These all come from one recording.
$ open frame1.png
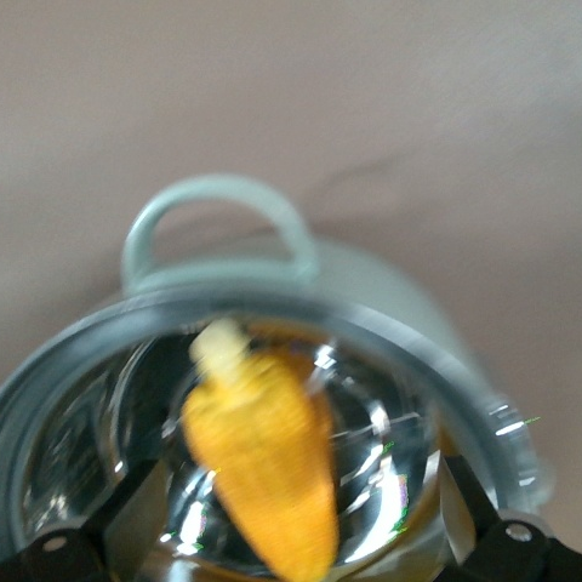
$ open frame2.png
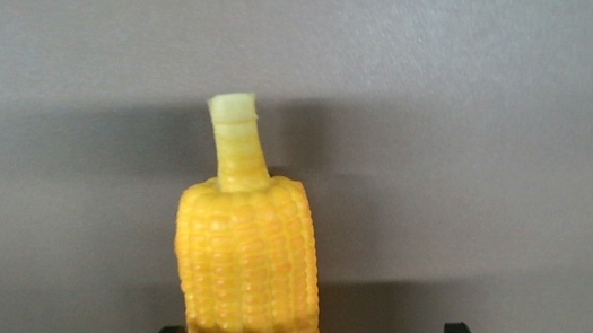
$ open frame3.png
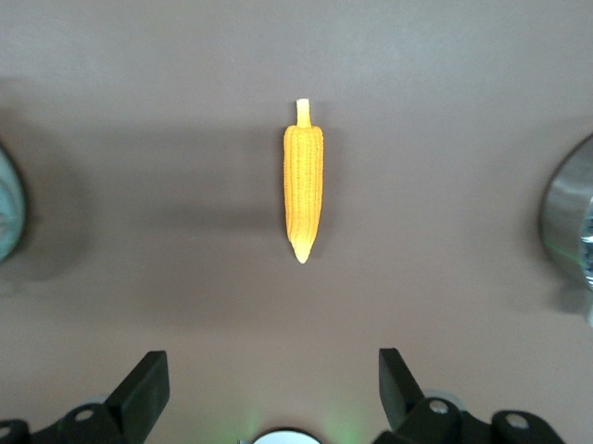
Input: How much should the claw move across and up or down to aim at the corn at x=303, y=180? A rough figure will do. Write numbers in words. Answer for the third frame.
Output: right: two centimetres, up: eight centimetres
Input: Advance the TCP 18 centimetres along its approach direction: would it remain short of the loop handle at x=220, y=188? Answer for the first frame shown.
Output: nope
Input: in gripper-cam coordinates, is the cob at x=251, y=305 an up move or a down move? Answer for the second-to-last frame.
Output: up
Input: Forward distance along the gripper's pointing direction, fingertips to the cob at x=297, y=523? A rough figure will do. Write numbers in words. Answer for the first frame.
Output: three centimetres
